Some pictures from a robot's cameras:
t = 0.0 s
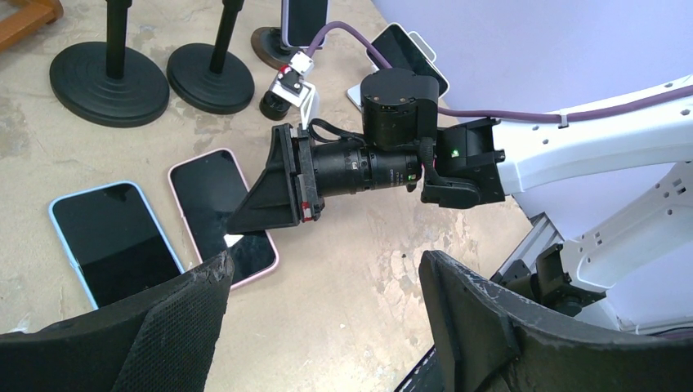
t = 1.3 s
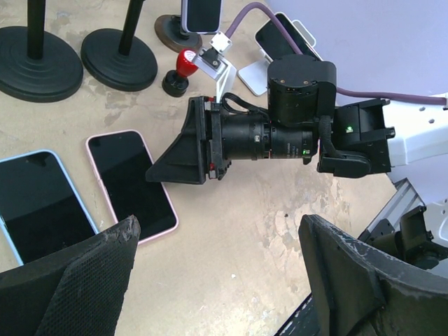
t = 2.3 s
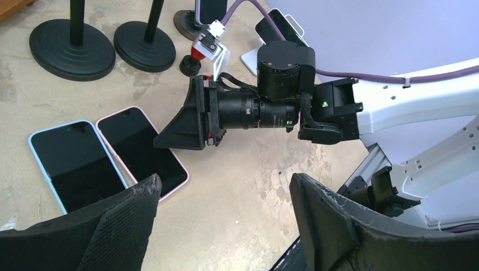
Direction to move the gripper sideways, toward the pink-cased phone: left.
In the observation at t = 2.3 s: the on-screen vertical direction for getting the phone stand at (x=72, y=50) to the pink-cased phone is down
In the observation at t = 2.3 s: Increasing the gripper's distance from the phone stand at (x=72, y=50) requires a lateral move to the right.
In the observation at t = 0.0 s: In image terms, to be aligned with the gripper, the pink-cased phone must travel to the right.
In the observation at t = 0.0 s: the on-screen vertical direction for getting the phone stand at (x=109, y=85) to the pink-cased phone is down
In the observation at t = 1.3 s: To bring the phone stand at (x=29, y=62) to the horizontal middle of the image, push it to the right.
